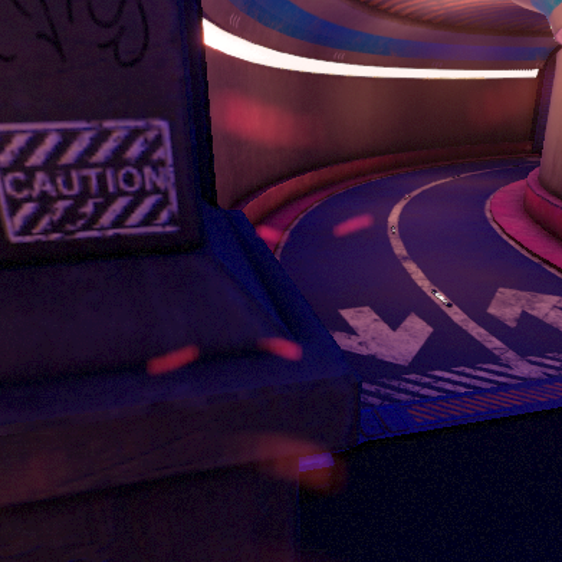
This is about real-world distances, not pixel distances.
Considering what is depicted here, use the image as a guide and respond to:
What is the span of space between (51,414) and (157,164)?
1.36 metres

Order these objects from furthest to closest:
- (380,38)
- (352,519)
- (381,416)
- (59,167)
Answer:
(380,38) → (381,416) → (352,519) → (59,167)

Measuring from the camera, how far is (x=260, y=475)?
2.79m

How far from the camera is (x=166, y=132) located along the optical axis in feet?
8.01

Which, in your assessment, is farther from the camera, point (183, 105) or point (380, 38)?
point (380, 38)

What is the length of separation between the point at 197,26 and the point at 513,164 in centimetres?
4544

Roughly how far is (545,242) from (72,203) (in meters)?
19.9

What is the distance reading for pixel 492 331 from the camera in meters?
11.7

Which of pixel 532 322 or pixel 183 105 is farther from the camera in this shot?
pixel 532 322

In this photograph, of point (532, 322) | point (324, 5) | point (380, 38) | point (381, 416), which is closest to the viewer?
point (381, 416)

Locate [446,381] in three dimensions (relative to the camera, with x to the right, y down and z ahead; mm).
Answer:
(3455, 2113, 9653)

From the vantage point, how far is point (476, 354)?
10.7 metres

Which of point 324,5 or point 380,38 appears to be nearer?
point 324,5

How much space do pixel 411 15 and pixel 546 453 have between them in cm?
3495

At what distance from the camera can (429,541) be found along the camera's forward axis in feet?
20.0

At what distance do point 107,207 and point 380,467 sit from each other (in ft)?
21.2

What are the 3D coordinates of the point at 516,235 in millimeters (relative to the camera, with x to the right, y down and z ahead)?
(10017, -1941, 19688)

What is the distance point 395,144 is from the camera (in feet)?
139

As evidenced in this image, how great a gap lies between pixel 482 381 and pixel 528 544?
12.9 feet

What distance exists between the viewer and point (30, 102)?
226 cm

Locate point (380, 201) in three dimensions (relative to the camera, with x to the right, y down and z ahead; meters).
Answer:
(6.05, -4.81, 28.22)

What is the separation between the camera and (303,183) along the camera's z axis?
3074cm

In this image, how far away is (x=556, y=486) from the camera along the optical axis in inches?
273
